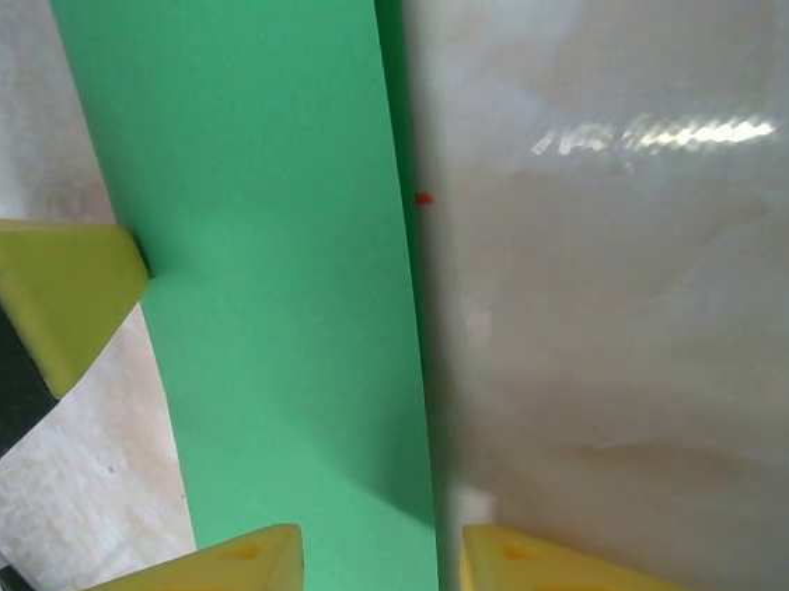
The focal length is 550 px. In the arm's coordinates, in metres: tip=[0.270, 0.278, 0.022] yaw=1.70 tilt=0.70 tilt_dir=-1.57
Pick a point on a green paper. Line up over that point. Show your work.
Green paper: pixel (237, 115)
Spot straight below the gripper: (426, 513)
Offset right in the picture ≈ -0.042 m
Offset up in the picture ≈ 0.069 m
Picture right, in the arm's axes = (cos(yaw), sin(yaw)) = (cos(1.70), sin(1.70)) = (-0.129, 0.992)
Picture up, in the arm's axes = (-sin(yaw), cos(yaw)) = (-0.992, -0.129)
Move = offset right * picture right + offset up * picture up = -0.042 * (-0.129, 0.992) + 0.069 * (-0.992, -0.129) = (-0.063, -0.051) m
Goal = tip + move = (0.270, 0.278) + (-0.063, -0.051) = (0.207, 0.227) m
Length of the move = sqrt((-0.063)^2 + (-0.051)^2) = 0.081 m
Lined up before the move (within 0.02 m)? 0.081 >= 0.02, so no
